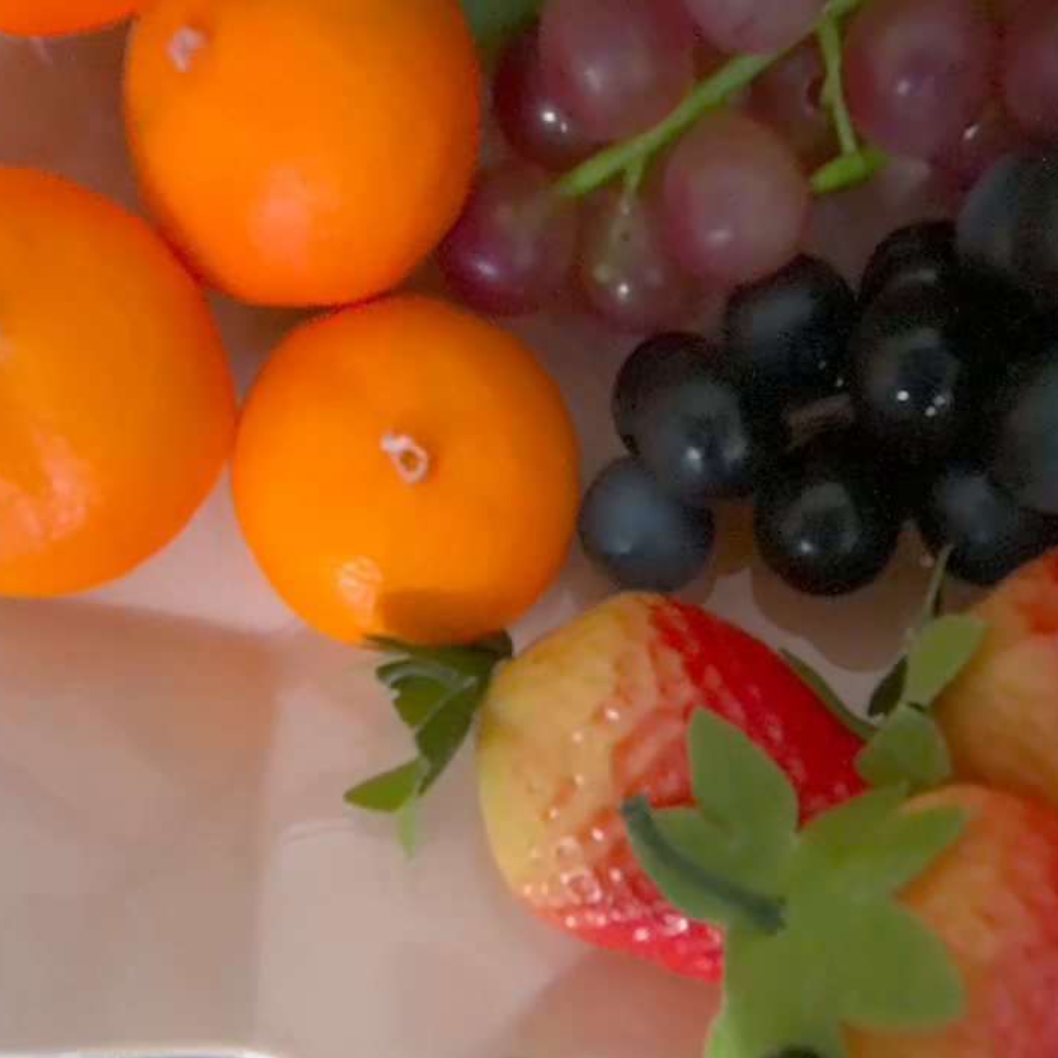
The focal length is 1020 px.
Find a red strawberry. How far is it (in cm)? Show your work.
Pixel: (590, 704)
Opposite edges: (537, 912), (751, 637)
Size in the image = √((751 − 537)² + (912 − 637)²) = 348 px
Real size ≈ 3.9 cm
Distance = focal length × real size / size in the image = 1020 × 3.9 / 348 = 11.4 cm
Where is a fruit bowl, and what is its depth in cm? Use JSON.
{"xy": [88, 867], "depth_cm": 12.1}
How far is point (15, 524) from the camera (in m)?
0.106
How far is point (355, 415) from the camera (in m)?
0.117
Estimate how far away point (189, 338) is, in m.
0.112
